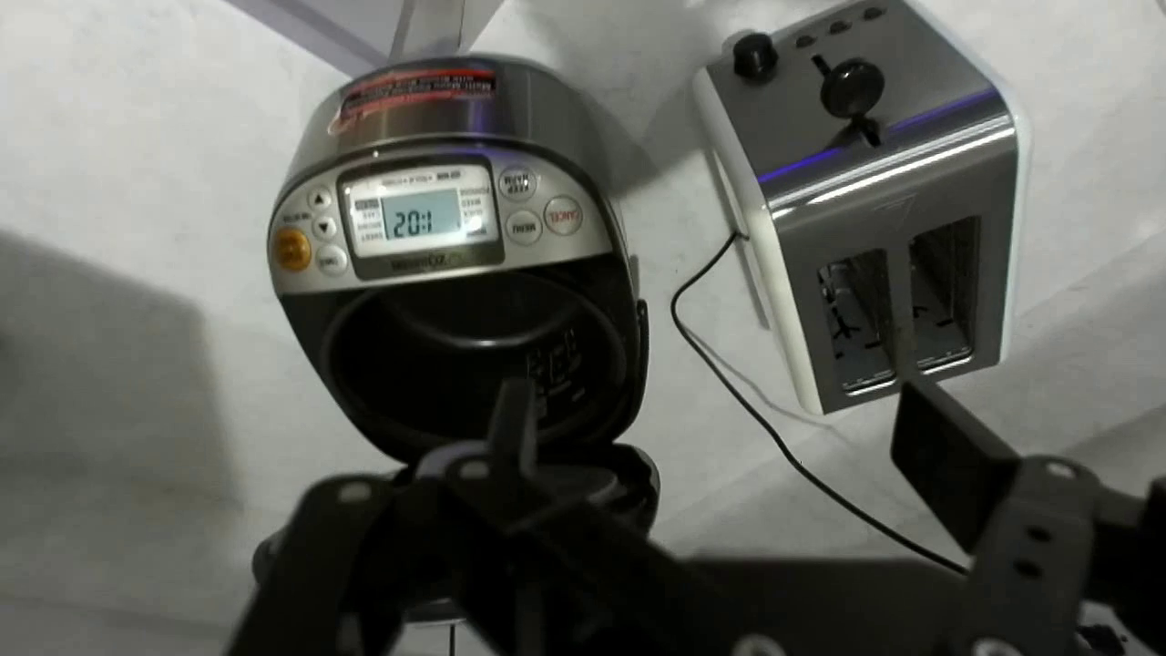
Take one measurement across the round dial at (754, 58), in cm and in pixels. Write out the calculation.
True size: about 2.9 cm
Edge pixels: (733, 58), (778, 58)
Size in pixels = 778 - 733 = 45 px
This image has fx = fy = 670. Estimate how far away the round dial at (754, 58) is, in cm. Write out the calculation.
Distance from the camera = focal length * true size / size in pixels = 670 * 2.9 / 45 = 43.2 cm
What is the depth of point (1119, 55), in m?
0.528
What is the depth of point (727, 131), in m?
0.417
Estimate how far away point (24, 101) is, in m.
0.470
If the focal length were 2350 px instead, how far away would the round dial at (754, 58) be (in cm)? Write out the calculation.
Distance from the camera = focal length * true size / size in pixels = 2350 * 2.9 / 45 = 151.4 cm
